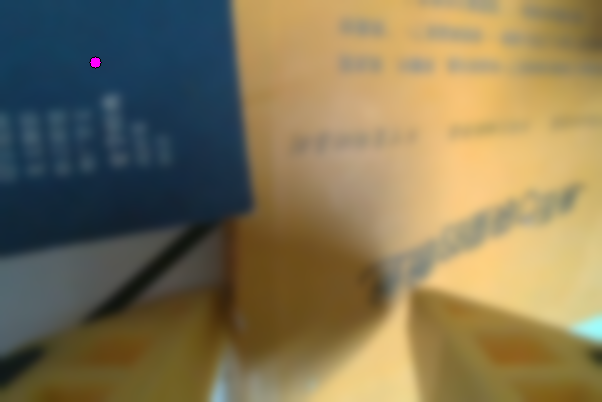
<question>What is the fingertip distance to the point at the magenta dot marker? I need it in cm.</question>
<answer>about 6.8cm</answer>
